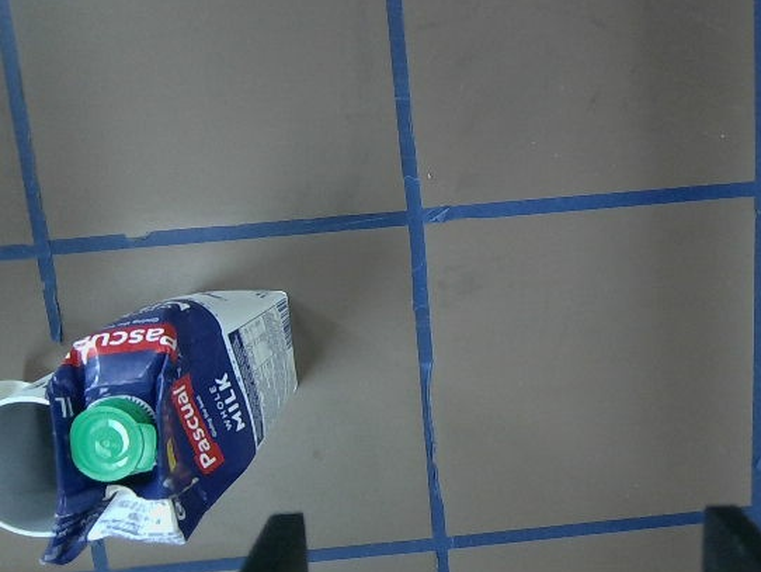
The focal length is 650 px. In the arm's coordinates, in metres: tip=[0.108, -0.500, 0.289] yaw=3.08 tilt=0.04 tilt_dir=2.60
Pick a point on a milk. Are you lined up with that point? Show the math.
Milk: pixel (169, 423)
Going straight down, the gripper lands at: (454, 325)
Error right in the picture ≈ -0.125 m
Error up in the picture ≈ -0.008 m
Picture right, in the arm's axes = (cos(yaw), sin(yaw)) = (cos(3.08), sin(3.08)) = (-0.998, 0.062)
Picture up, in the arm's axes = (-sin(yaw), cos(yaw)) = (-0.062, -0.998)
Move = error right · picture right + error up · picture up = -0.125 · (-0.998, 0.062) + (-0.008) · (-0.062, -0.998) = (0.125, 0.000) m
Target = tip + move = (0.108, -0.500) + (0.125, 0.000) = (0.233, -0.500) m
Distance to move = √(0.125² + 0.000²) = 0.125 m
Lined up (within 0.02 m)? 0.125 ≥ 0.02, so no
